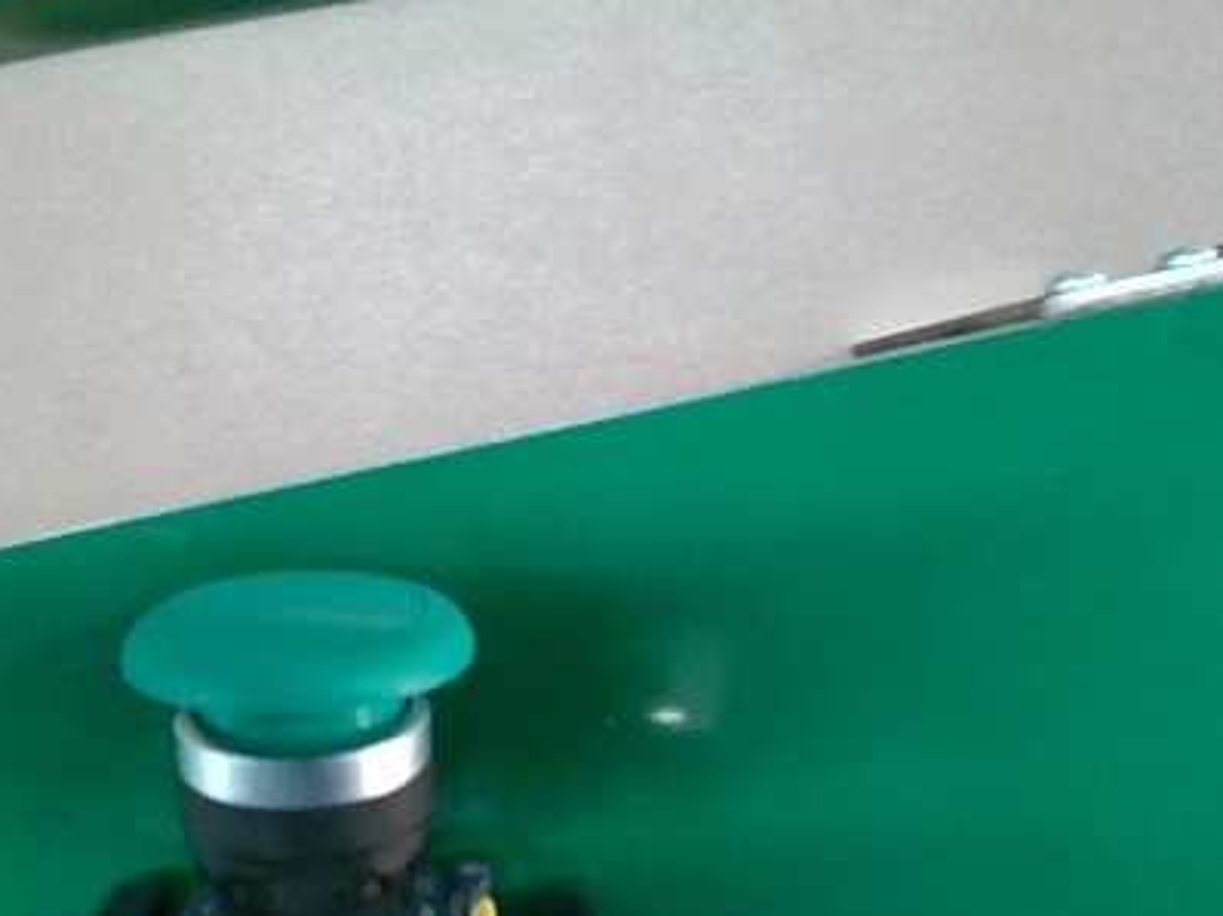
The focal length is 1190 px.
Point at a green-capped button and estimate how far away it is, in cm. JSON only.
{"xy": [290, 662], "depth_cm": 12.7}
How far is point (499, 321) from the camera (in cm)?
21.8
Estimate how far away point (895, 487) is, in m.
0.149
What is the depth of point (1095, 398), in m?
0.147
